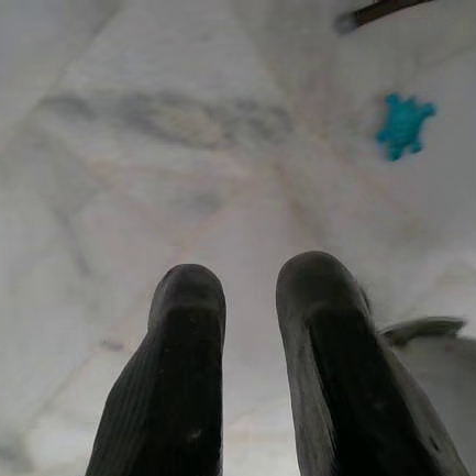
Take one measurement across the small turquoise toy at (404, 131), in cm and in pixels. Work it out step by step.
Real size ≈ 9.3 cm
Edge pixels: (397, 159), (413, 97)
Size in pixels = √((413 − 397)² + (159 − 97)²) = 64 px
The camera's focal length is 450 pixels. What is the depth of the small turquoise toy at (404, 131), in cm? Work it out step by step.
Depth = focal length × real size / size in pixels = 450 × 9.3 / 64 = 65.4 cm
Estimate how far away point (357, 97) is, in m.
0.65
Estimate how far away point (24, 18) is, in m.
0.77
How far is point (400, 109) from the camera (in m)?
0.63
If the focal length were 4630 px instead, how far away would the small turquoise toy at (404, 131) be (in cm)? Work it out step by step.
Depth = focal length × real size / size in pixels = 4630 × 9.3 / 64 = 672.8 cm
